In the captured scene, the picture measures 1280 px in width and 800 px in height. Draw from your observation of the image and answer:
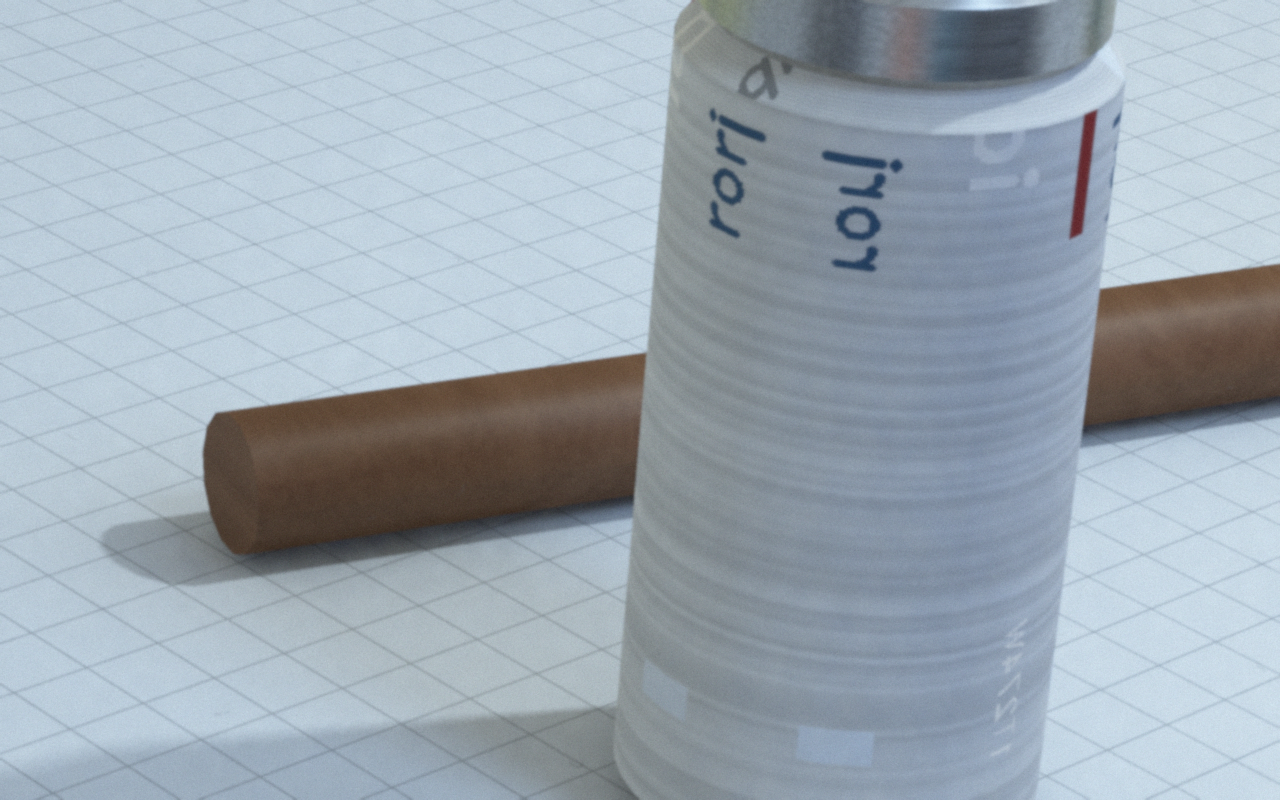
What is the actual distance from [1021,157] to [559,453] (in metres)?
0.168

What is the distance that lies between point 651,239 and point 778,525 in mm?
258

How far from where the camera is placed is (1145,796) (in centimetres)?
82.7

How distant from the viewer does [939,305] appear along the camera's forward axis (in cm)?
74.7

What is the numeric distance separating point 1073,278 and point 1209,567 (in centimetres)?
15.6

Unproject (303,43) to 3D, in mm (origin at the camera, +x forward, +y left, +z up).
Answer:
(1098, 72, 76)

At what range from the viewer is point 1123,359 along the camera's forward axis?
93.8 centimetres

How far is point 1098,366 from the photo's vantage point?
0.935m

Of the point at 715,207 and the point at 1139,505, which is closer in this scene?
the point at 715,207

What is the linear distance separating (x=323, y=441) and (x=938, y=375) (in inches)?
6.02

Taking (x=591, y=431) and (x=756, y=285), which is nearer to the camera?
(x=756, y=285)

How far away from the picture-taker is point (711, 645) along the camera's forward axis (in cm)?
77.8

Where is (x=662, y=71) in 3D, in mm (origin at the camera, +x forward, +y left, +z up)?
(1100, -5, 70)

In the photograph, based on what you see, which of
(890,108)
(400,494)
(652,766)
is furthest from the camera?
(400,494)

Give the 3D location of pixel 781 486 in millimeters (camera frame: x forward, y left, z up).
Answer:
(762, -21, -13)

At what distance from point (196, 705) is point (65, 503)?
0.246ft

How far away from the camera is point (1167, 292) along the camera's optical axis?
3.111 feet

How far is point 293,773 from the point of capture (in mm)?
812

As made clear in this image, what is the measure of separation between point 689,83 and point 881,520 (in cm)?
7.1

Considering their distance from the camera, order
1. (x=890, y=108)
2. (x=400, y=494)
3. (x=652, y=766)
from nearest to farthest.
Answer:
(x=890, y=108) → (x=652, y=766) → (x=400, y=494)

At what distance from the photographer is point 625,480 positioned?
0.898 meters

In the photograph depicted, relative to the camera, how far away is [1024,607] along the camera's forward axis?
781 mm
